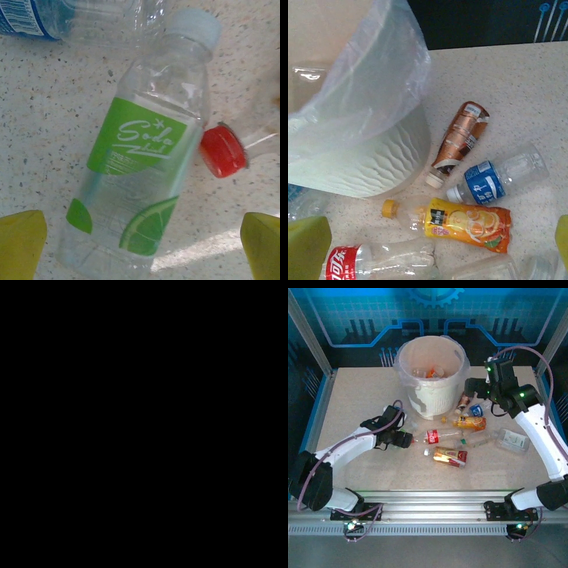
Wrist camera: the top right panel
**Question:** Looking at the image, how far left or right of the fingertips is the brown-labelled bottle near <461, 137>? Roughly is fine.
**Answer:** 36 mm to the right or so.

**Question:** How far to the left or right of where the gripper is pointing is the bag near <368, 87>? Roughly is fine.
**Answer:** About 53 mm to the left, I think.

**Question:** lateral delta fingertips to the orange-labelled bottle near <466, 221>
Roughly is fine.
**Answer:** Approximately 38 mm to the right.

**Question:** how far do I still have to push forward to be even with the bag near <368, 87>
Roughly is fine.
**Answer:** 96 mm ahead.

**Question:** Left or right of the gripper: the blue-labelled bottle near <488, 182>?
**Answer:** Right, as far as I can tell.

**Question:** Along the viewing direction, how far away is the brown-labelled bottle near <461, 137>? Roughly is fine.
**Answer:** It's 393 mm away.

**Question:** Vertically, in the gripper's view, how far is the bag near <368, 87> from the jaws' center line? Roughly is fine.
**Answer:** Approximately 35 mm up.

